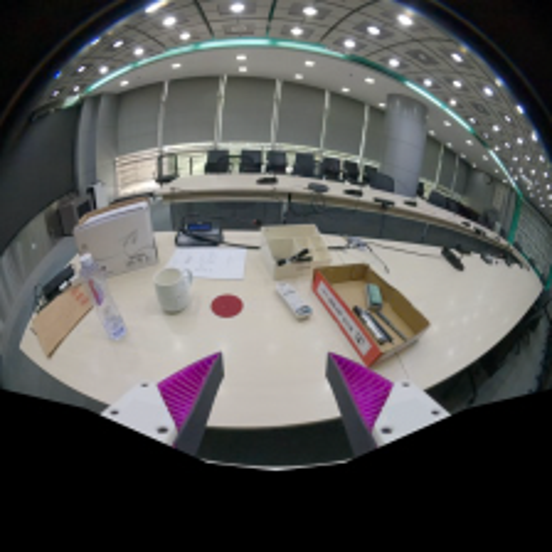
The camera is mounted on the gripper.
Order the open cardboard box at pixel (x=370, y=314) and the white cup at pixel (x=173, y=289) by distance to the camera: which is closest? Should be the white cup.
Quick one: the pale table at pixel (x=247, y=358) or pixel (x=161, y=154), which is farther out from the camera? Pixel (x=161, y=154), it's more distant.
Is the white box-shaped appliance at pixel (x=117, y=237) less than 100 cm out from the lens? Reply YES or NO. YES
What distance is there between the red round disc at pixel (x=227, y=306) and pixel (x=400, y=301)? Roughly 52.9 cm in a straight line.
Is the red round disc at pixel (x=227, y=306) less than 30 cm away from where the picture was taken? Reply YES or NO. NO
What's the distance from my viewpoint to pixel (x=400, y=301)? It's about 60.1 cm away.
Depth order question: does pixel (x=306, y=397) come after pixel (x=190, y=112) going away from the camera? Reply YES or NO. NO
camera to pixel (x=368, y=124) longer than camera to pixel (x=380, y=292)? Reply YES or NO. YES
